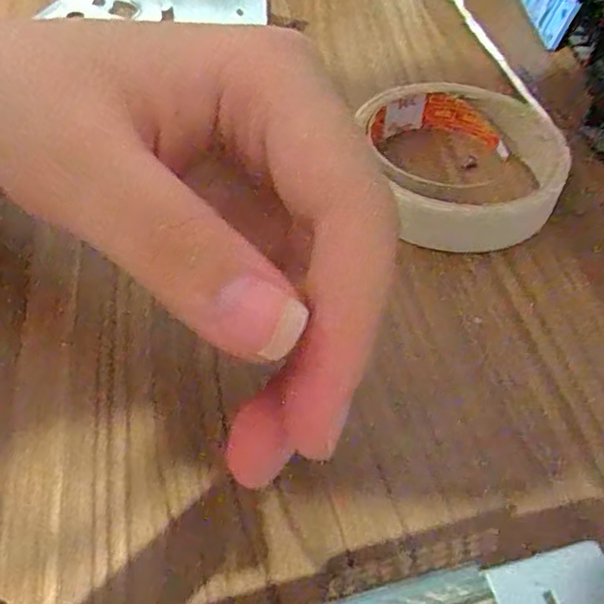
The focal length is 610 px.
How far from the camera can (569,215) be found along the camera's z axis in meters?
0.250

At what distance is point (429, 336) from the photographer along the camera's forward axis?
0.211 meters

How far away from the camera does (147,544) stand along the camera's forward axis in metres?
0.168

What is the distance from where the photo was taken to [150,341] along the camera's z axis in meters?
0.207

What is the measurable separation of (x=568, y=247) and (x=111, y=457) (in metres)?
0.185

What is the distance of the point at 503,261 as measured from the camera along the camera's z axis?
0.771 ft

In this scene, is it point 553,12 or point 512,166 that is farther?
point 553,12

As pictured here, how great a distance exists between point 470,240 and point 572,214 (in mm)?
50

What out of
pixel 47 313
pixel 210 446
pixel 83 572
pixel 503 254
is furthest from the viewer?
pixel 503 254

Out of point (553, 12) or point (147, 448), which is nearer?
point (147, 448)

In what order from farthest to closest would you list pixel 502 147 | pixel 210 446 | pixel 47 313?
pixel 502 147
pixel 47 313
pixel 210 446

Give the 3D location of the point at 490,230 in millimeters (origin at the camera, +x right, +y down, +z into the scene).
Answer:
(71, -27, 231)

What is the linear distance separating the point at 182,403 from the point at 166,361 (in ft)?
0.052

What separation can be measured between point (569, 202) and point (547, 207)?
0.019m

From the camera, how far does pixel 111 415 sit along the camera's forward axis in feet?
0.625

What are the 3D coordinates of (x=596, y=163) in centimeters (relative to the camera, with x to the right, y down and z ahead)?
(12.7, -6.0, 26.6)

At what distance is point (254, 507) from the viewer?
174 millimetres

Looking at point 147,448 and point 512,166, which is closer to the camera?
point 147,448

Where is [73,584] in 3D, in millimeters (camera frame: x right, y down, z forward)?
(-60, 74, 161)

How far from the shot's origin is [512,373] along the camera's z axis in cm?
20.5

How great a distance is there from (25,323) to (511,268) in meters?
0.177

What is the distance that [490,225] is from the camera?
0.754 ft

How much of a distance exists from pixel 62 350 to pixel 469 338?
0.458ft
